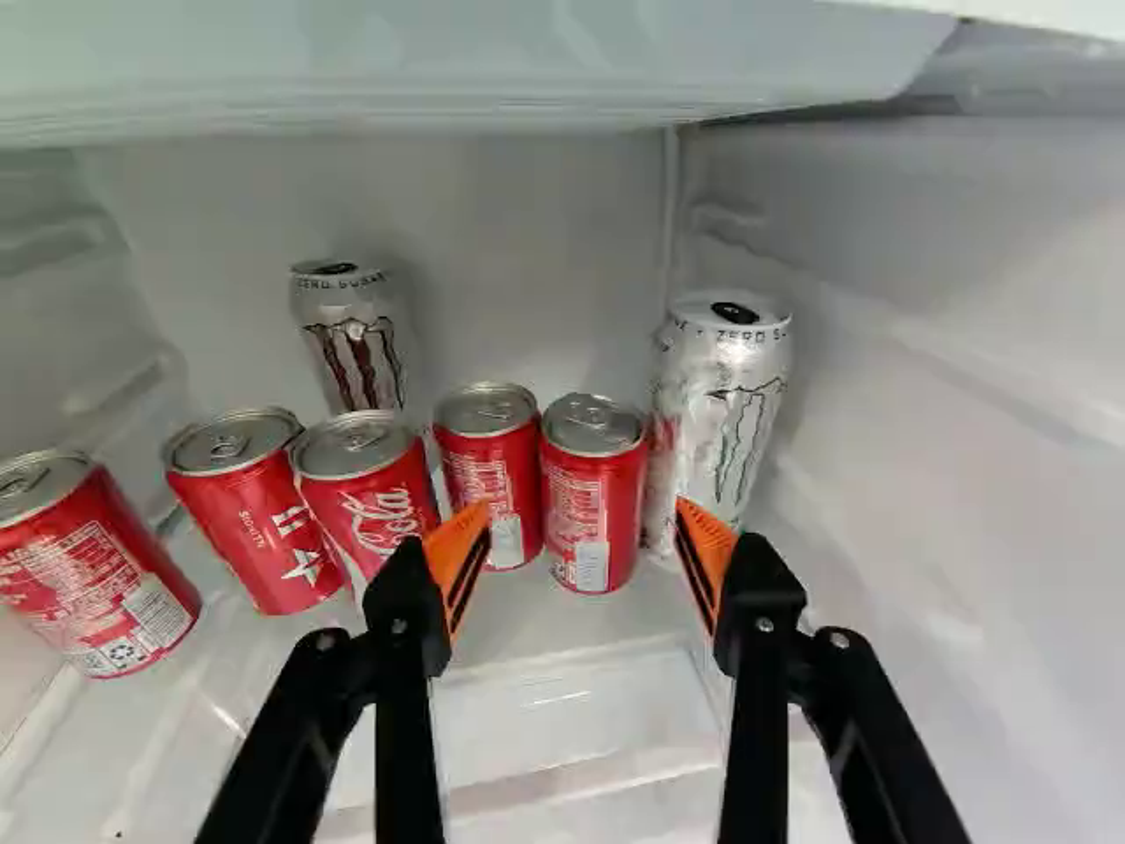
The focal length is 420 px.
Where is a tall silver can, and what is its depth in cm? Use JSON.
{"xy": [725, 343], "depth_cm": 17.9}
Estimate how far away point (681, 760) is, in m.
0.180
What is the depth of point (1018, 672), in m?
0.131
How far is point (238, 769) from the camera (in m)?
0.086
